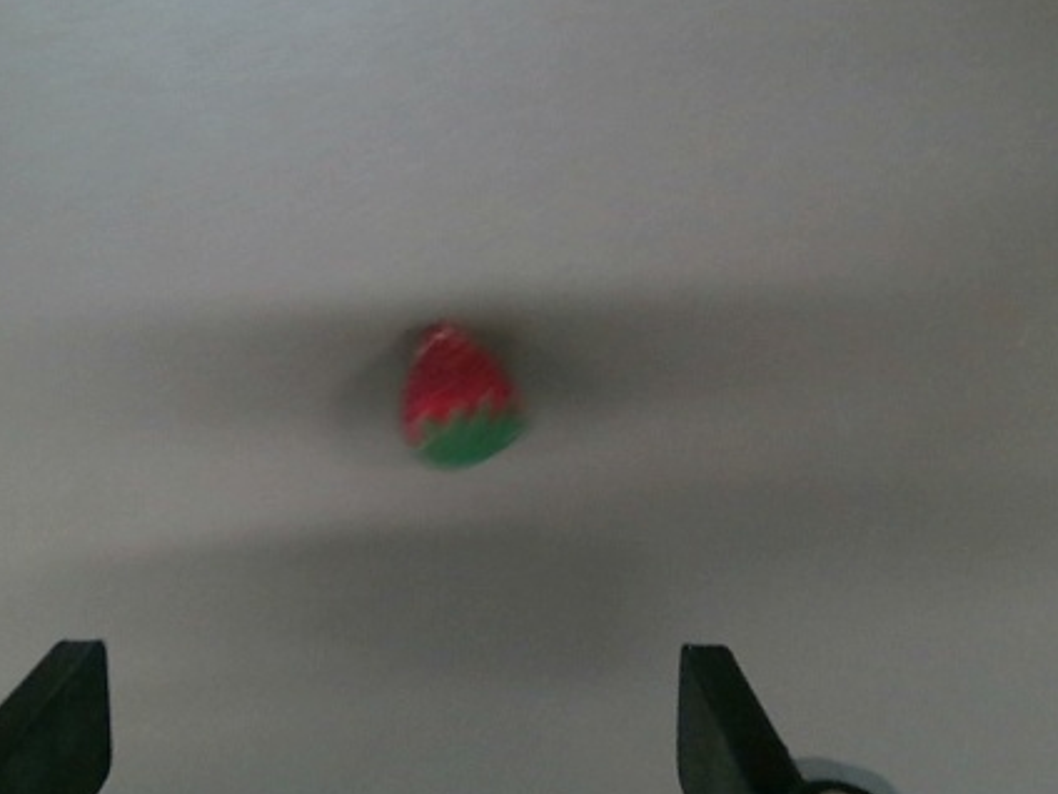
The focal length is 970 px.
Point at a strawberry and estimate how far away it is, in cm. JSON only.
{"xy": [462, 408], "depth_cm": 23.3}
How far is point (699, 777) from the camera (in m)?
0.135
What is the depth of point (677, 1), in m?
0.245
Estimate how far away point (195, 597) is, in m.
0.260
